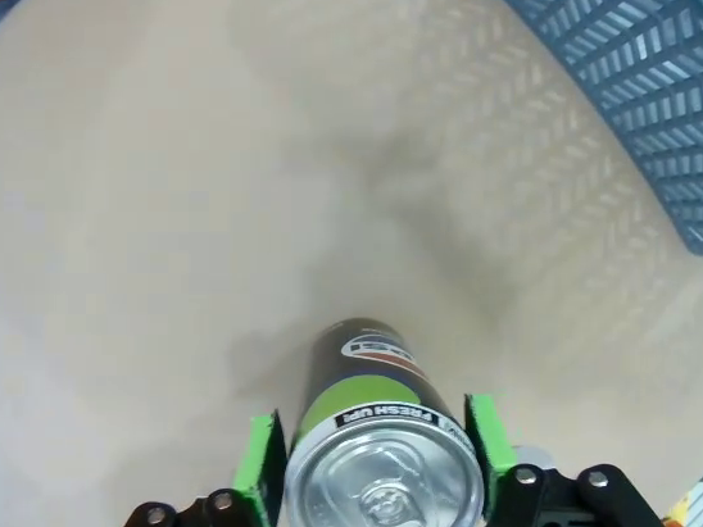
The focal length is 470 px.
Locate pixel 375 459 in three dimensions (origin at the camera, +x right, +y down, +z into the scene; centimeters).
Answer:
(0.6, 4.7, 10.6)

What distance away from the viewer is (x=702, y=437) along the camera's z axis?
0.870 feet

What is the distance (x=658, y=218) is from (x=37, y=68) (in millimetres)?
402

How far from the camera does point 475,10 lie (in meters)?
0.238

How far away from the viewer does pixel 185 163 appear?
0.236 meters

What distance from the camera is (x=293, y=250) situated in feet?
0.793

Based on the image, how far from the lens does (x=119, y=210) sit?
0.771 feet

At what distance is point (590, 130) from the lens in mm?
246

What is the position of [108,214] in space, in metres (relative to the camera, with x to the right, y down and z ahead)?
(-0.135, -0.028, 0.235)

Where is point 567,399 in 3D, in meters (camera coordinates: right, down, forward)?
(0.132, 0.082, 0.255)

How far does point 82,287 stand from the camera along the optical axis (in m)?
0.236

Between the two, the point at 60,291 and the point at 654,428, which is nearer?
the point at 60,291

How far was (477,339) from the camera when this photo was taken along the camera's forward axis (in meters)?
0.250

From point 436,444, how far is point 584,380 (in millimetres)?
194

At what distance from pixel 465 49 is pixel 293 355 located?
195 mm

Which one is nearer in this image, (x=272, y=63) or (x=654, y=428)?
(x=272, y=63)

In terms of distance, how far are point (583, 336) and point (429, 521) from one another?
7.53 inches

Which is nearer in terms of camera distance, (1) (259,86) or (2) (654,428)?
(1) (259,86)

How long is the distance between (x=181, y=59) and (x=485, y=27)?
0.568 feet

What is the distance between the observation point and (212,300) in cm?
24.1

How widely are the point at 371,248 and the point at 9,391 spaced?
248 millimetres
